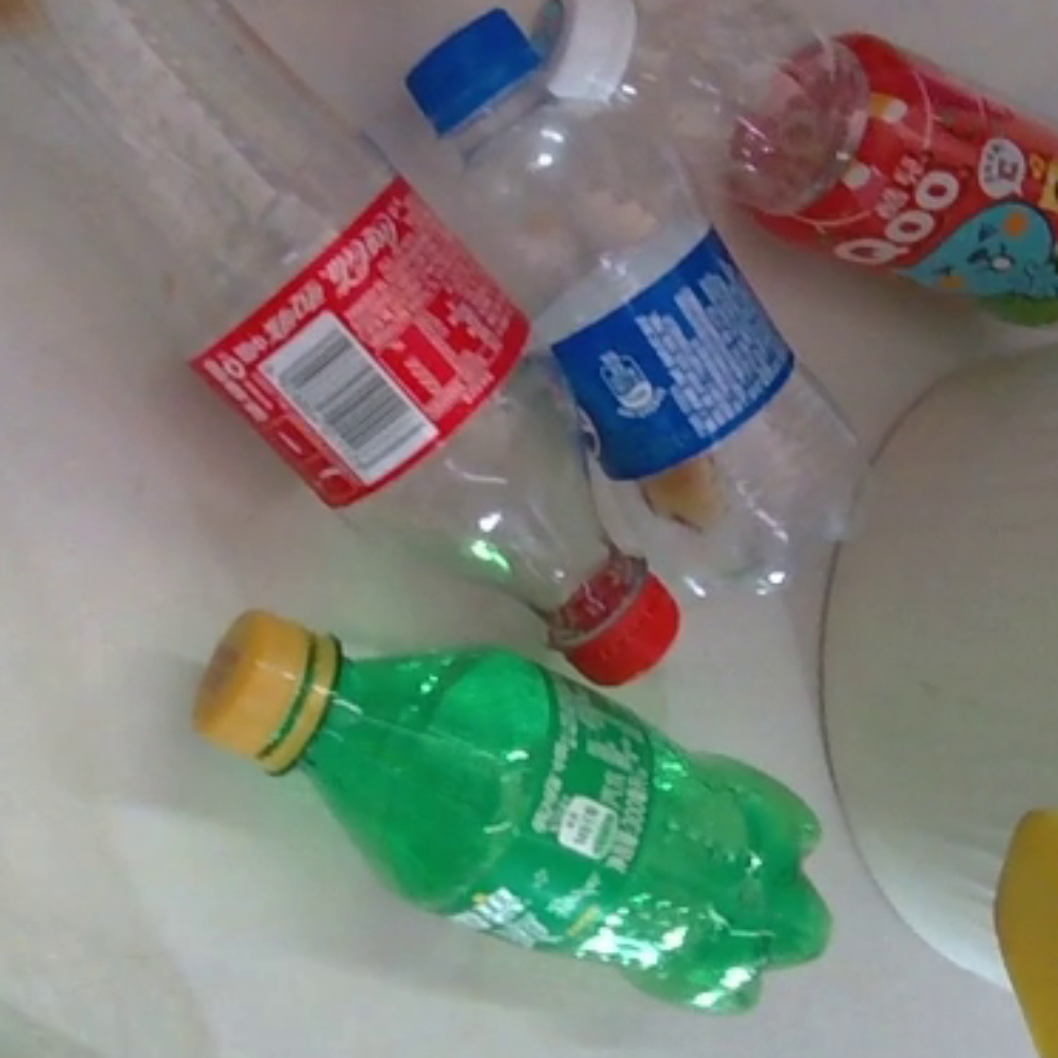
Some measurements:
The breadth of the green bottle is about 2.3 inches.
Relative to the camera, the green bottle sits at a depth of 9.2 inches.
